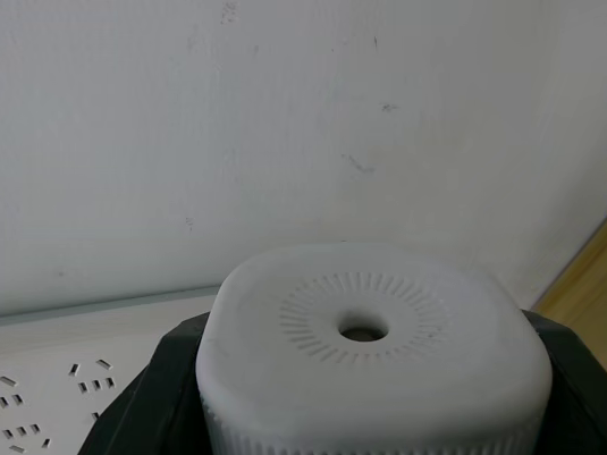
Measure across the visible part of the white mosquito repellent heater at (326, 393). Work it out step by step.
Real size ≈ 5.1 cm
Opposite edges: (201, 393), (548, 393)
Size in pixels = 548 - 201 = 347 px
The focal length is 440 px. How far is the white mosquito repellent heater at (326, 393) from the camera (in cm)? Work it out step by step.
Distance = focal length · real size / size in pixels = 440 · 5.1 / 347 = 6.5 cm
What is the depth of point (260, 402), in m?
0.06
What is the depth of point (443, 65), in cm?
17.3
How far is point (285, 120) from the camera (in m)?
0.17
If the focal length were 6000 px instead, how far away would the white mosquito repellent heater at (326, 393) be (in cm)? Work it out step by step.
Distance = focal length · real size / size in pixels = 6000 · 5.1 / 347 = 88.2 cm
